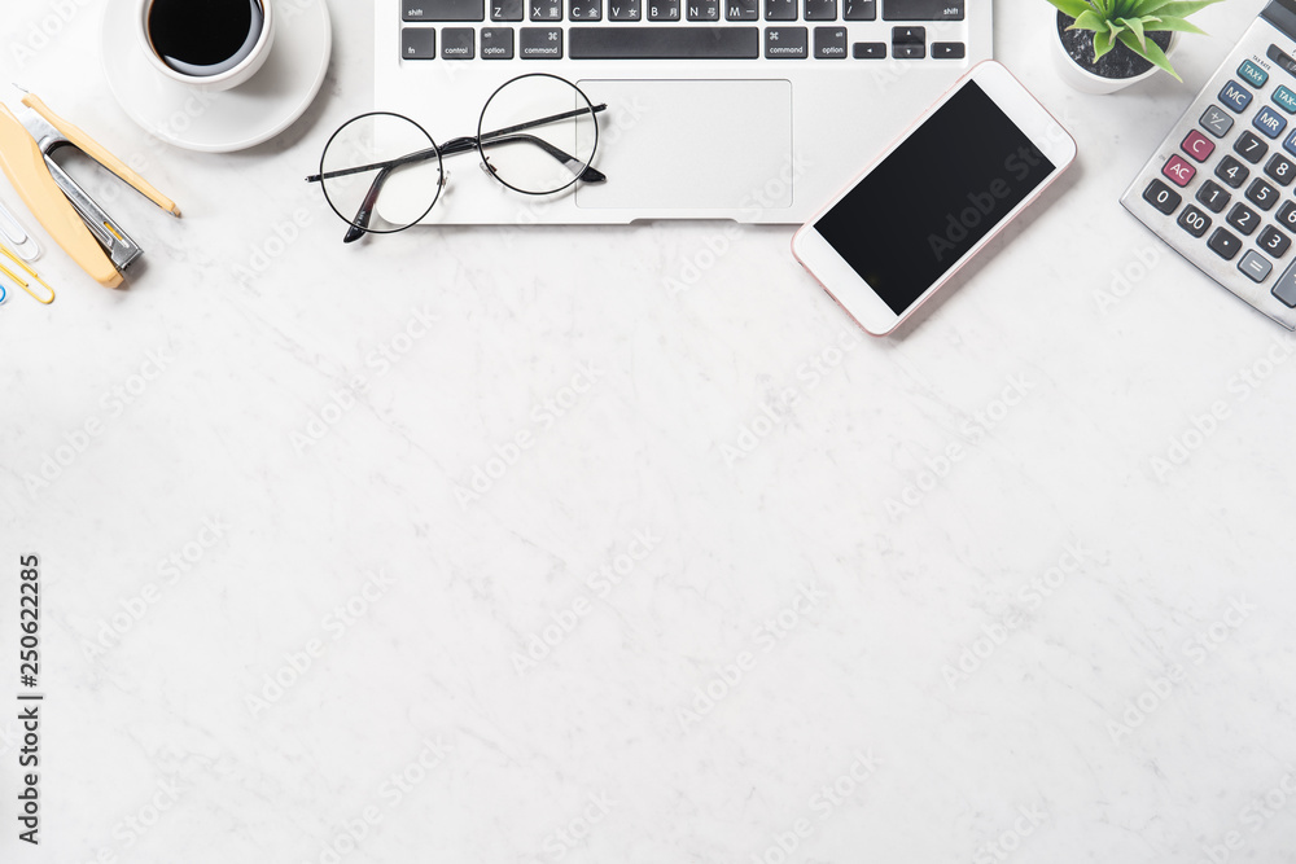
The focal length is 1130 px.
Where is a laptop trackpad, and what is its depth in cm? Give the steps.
Location: (692, 143)
Endpoints: (599, 148), (791, 140)
Size in pixels = √((791 − 599)² + (148 − 140)²) = 192 px
Physical size ≈ 9.2 cm
Depth = focal length × physical size ÷ size in pixels = 1130 × 9.2 ÷ 192 = 54.1 cm
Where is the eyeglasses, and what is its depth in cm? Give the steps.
Location: (506, 143)
Endpoints: (309, 181), (607, 106)
Size in pixels = √((607 − 309)² + (181 − 106)²) = 307 px
Physical size ≈ 14.7 cm
Depth = focal length × physical size ÷ size in pixels = 1130 × 14.7 ÷ 307 = 54.1 cm
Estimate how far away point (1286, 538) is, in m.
0.55
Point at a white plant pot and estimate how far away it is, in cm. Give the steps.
Location: (1098, 80)
Endpoints: (1058, 73), (1173, 53)
Size in pixels = √((1173 − 1058)² + (73 − 53)²) = 117 px
Physical size ≈ 5.6 cm
Depth = focal length × physical size ÷ size in pixels = 1130 × 5.6 ÷ 117 = 54.1 cm
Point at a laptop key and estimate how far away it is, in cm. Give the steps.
Location: (665, 43)
Endpoints: (572, 43), (760, 43)
Size in pixels = 760 − 572 = 188 px
Physical size ≈ 8.9 cm
Depth = focal length × physical size ÷ size in pixels = 1130 × 8.9 ÷ 188 = 53.5 cm
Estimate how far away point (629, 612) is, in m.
0.55
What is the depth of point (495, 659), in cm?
54.7
